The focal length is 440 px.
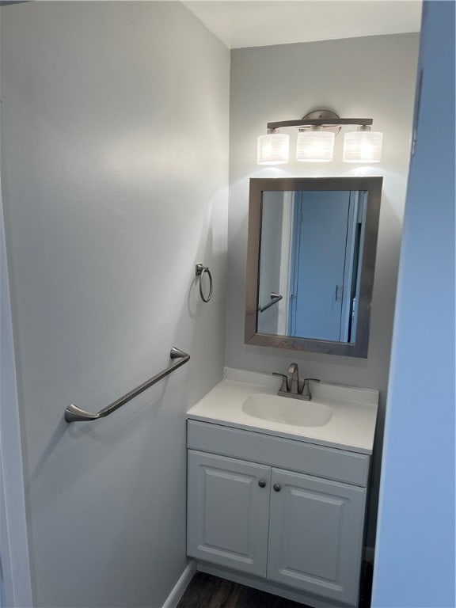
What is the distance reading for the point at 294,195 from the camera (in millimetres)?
2059

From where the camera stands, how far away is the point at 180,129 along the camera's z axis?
1.65 m

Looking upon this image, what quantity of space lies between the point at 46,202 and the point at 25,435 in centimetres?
54

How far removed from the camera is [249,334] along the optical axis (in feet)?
7.29

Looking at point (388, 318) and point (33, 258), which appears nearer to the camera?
point (33, 258)

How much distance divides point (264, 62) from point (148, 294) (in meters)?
1.27

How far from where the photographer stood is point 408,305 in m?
0.56

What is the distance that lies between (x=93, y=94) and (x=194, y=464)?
1513 mm

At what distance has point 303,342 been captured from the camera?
2137mm

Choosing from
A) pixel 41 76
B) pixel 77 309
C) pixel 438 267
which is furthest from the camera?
pixel 77 309

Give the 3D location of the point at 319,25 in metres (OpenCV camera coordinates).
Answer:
(0.37, -1.12, 1.78)

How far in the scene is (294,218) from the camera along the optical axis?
2.08 m

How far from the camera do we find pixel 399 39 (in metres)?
1.83

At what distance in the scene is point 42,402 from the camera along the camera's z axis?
1.07m

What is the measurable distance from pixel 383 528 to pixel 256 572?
1596 mm

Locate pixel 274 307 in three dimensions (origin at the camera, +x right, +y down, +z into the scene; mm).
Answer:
(229, 18, 2193)

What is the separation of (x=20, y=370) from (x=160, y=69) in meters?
1.07

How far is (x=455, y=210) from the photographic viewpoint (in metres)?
0.53

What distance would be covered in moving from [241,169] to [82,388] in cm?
137

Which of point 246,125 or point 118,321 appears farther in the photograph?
point 246,125

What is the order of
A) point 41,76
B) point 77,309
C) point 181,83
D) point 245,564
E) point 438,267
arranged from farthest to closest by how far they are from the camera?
1. point 245,564
2. point 181,83
3. point 77,309
4. point 41,76
5. point 438,267

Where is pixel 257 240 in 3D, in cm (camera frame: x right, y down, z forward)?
(14, -31, 215)

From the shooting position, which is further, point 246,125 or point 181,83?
point 246,125
